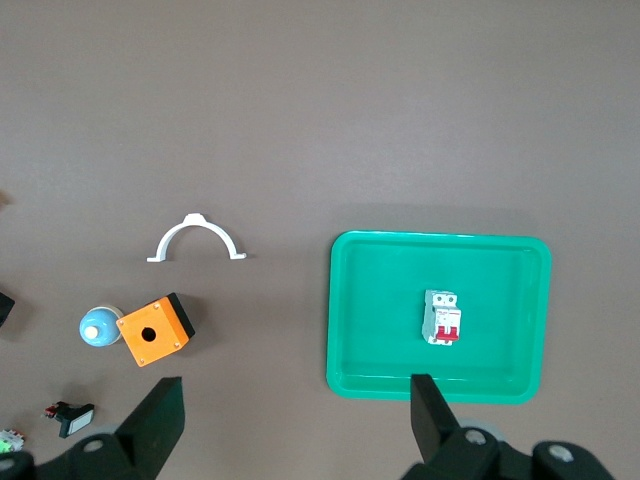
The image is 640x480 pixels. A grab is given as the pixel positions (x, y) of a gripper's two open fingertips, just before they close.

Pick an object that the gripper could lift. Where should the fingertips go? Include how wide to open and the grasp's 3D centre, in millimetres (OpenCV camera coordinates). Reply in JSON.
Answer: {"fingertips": [[195, 207], [197, 232]], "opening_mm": 38, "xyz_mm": [-196, -34, 602]}

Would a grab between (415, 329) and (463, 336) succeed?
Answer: Yes

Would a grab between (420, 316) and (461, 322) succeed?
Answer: Yes

